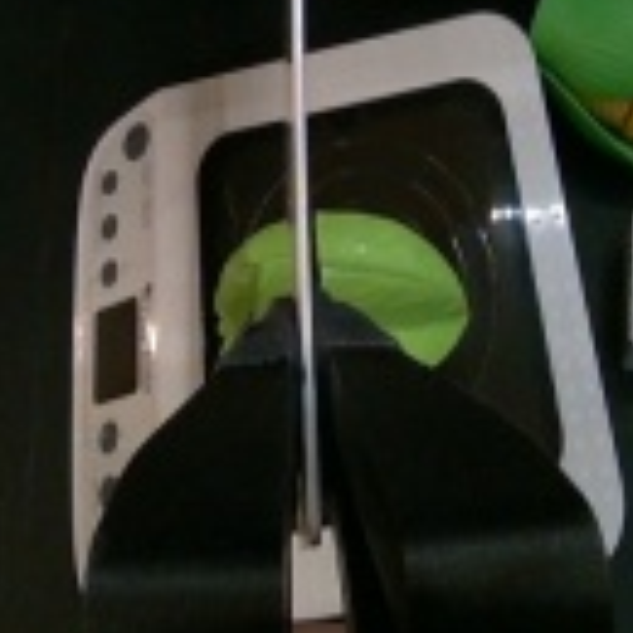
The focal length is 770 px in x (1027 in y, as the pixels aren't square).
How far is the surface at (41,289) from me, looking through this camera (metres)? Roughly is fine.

0.32 metres

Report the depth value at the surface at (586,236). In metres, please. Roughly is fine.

0.30 metres

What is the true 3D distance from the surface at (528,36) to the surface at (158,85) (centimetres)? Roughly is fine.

16 centimetres

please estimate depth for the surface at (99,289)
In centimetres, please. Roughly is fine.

31 centimetres

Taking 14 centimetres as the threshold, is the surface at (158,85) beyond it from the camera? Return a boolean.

True

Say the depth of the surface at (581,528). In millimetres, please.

78 millimetres

